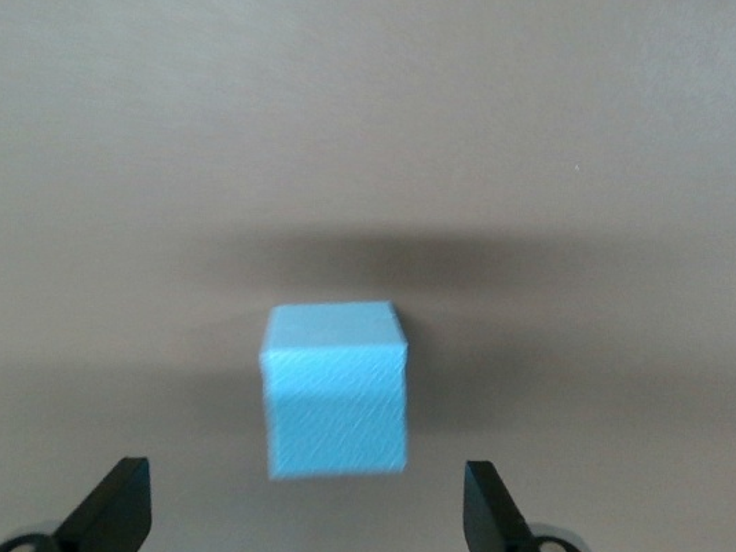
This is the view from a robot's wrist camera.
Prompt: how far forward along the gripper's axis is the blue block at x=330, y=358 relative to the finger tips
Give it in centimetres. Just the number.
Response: 5.4

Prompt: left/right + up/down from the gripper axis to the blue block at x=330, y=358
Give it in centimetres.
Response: right 0.5, up 2.1

